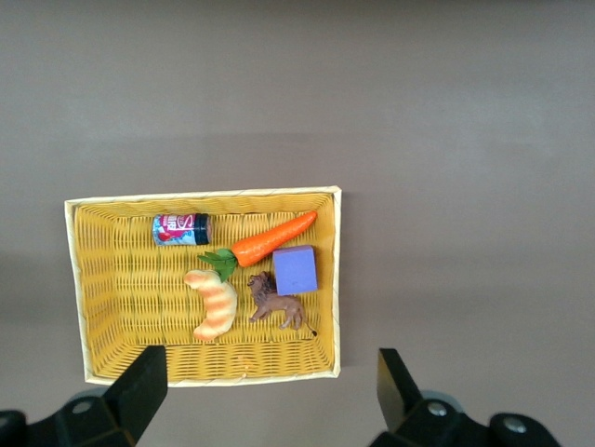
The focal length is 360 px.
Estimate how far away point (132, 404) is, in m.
0.118
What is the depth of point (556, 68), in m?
0.567
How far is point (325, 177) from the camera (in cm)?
57.4
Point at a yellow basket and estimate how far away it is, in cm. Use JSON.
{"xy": [135, 302], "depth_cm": 58.6}
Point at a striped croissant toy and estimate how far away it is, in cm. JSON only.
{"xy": [219, 297], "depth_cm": 55.3}
